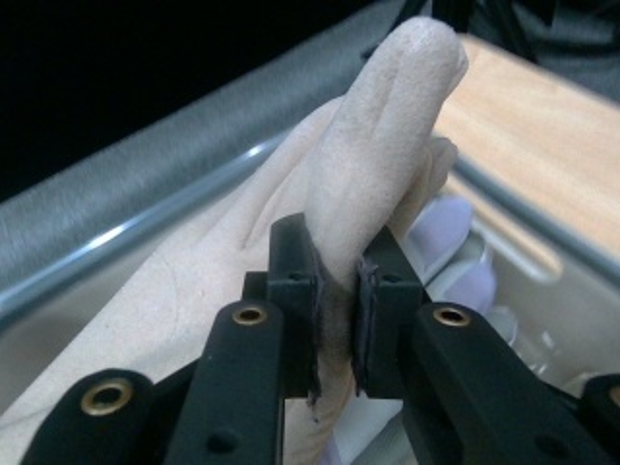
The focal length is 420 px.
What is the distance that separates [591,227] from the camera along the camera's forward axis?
0.28m

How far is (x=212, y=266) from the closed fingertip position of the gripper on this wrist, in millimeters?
45

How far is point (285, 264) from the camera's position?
0.275 feet

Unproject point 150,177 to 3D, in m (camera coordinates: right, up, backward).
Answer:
(-0.440, 0.152, -1.130)

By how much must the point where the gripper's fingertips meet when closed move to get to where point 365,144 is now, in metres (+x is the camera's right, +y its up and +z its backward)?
(0.010, 0.028, 0.019)

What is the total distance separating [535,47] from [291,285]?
4.999ft

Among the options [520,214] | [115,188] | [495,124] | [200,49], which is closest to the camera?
[520,214]

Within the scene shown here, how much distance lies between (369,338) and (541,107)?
33.4cm

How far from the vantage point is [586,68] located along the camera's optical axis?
1.25m

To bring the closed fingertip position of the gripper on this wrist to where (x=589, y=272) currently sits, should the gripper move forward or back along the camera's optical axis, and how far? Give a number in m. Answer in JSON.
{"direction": "forward", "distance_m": 0.064}

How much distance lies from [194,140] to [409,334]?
3.885ft

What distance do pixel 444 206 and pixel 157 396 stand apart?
0.515ft

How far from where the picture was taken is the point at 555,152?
316mm

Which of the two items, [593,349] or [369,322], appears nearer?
[369,322]

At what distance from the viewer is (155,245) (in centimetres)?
22.1

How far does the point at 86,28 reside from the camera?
0.73 meters

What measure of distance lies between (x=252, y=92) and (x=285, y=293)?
1.24 m

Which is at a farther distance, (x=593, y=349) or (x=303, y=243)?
(x=593, y=349)

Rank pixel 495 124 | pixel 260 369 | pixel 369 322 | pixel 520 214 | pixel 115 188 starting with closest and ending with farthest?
pixel 260 369
pixel 369 322
pixel 520 214
pixel 495 124
pixel 115 188

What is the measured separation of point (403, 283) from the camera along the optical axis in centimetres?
7.8

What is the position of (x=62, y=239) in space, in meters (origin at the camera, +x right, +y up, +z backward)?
(-0.651, -0.018, -1.064)

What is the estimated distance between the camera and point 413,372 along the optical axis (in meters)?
0.07

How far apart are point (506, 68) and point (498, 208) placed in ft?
0.76

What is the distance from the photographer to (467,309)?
0.251ft

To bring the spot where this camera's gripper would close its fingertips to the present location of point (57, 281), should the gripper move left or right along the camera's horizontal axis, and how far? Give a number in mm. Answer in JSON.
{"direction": "left", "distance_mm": 129}

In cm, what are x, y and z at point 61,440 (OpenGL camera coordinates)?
(-3.0, -2.5, -4.9)
